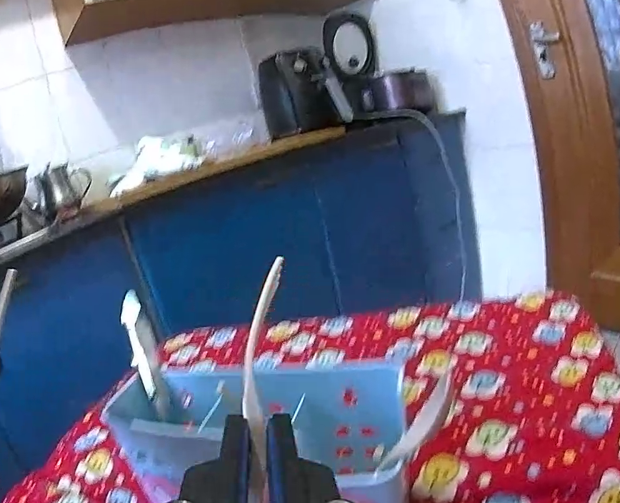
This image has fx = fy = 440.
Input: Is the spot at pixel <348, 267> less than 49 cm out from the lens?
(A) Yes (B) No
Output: (B)
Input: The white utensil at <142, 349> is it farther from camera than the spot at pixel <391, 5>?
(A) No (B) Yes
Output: (A)
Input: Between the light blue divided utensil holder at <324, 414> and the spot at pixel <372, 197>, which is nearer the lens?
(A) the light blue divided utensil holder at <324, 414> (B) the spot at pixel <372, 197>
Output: (A)
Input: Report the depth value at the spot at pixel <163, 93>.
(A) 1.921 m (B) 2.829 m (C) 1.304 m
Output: (C)
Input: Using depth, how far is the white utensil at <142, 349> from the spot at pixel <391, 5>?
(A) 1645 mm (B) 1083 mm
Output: (A)
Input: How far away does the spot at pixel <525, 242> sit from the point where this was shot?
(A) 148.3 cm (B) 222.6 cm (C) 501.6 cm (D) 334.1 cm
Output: (A)
